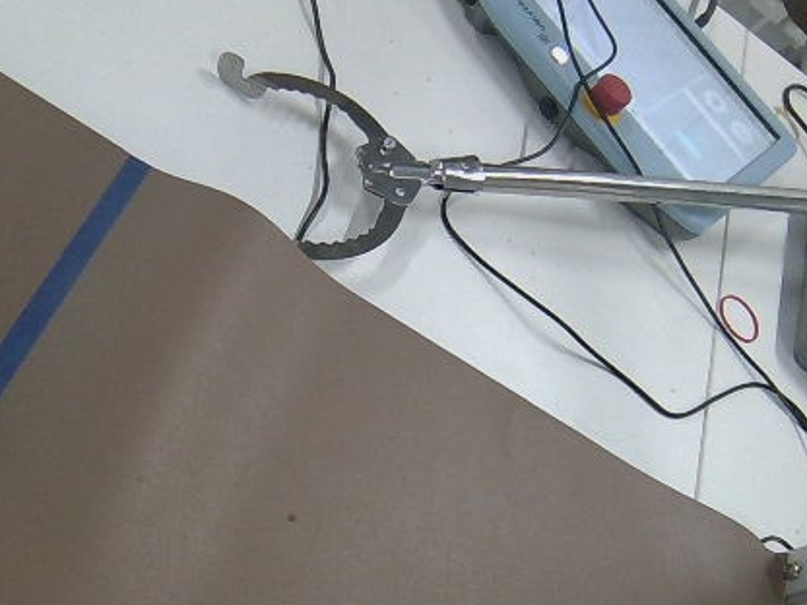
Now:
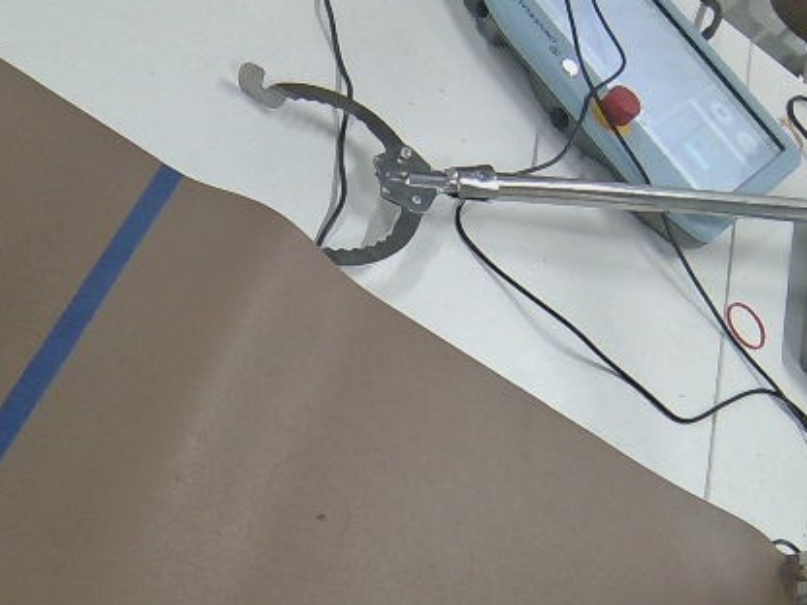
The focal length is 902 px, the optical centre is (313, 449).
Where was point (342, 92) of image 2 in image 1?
[324, 81]
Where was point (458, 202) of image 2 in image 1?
[444, 194]
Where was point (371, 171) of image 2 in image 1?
[354, 163]
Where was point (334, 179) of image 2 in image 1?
[316, 171]
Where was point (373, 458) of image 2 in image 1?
[347, 458]
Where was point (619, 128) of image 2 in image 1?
[610, 118]
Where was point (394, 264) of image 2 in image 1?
[377, 258]
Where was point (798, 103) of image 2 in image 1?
[794, 92]
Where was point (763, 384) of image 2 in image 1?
[756, 378]
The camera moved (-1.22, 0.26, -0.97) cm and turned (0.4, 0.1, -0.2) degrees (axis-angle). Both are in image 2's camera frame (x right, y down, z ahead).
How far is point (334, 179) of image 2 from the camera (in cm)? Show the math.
In image 1: (316, 171)
Lens distortion: small
Without the rotation = (316, 171) rotated by (-0.4, -0.1, 0.2) degrees = (315, 178)
Shift in x = 315 - 334 = -19 px
Pixels from centre = 315 - 313 = 2 px
Depth = (focal length * move right - pixels from centre * move ahead) / shift = (902 * (-1.22) - 2 * (-0.97)) / (-19) = (-1100.44 - (-1.94)) / (-19) = -1098.5 / (-19) = 57.8 cm
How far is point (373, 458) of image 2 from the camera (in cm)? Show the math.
In image 1: (347, 458)
Lens distortion: small
Without the rotation = (347, 458) rotated by (-0.4, -0.1, 0.2) degrees = (345, 464)
Shift in x = 345 - 373 = -28 px
Pixels from centre = 345 - 313 = 32 px
Depth = (focal length * move right - pixels from centre * move ahead) / shift = (902 * (-1.22) - 32 * (-0.97)) / (-28) = (-1100.44 - (-31.04)) / (-28) = -1069.4 / (-28) = 38.2 cm
